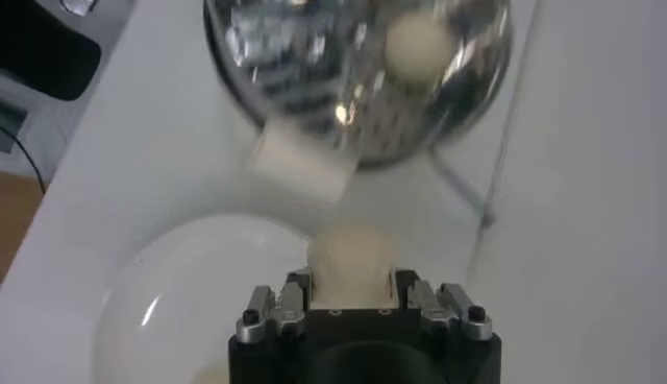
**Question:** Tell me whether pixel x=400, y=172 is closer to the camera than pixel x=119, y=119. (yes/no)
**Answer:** no

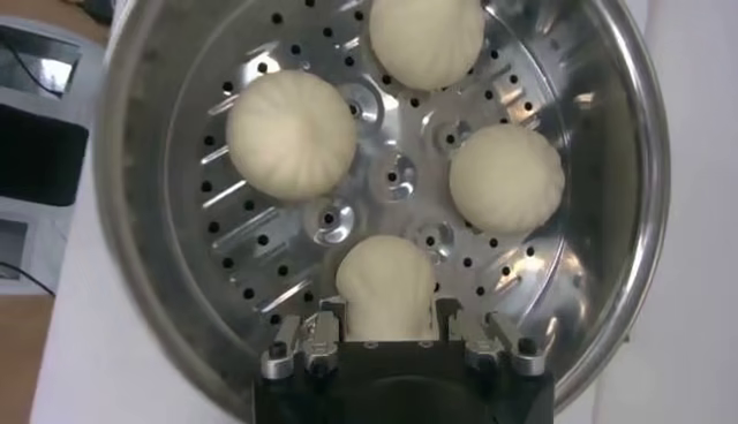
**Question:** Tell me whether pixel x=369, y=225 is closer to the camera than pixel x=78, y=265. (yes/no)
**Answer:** yes

